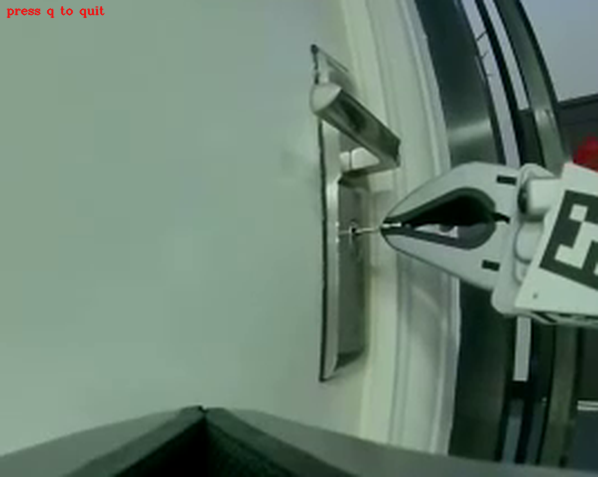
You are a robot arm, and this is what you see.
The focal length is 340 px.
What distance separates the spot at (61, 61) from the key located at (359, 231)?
11.7 inches

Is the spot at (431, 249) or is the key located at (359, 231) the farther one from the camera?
The key located at (359, 231)

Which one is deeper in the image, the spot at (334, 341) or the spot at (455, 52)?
The spot at (455, 52)

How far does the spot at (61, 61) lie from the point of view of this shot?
5.7 inches

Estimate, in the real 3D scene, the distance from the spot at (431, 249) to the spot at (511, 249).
2.4 inches

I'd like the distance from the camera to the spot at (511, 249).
9.7 inches

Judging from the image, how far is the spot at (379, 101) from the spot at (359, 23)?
5.0 inches

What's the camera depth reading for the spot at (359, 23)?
16.9 inches

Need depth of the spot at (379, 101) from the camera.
16.2 inches

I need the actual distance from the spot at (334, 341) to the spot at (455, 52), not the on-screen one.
26.9 inches

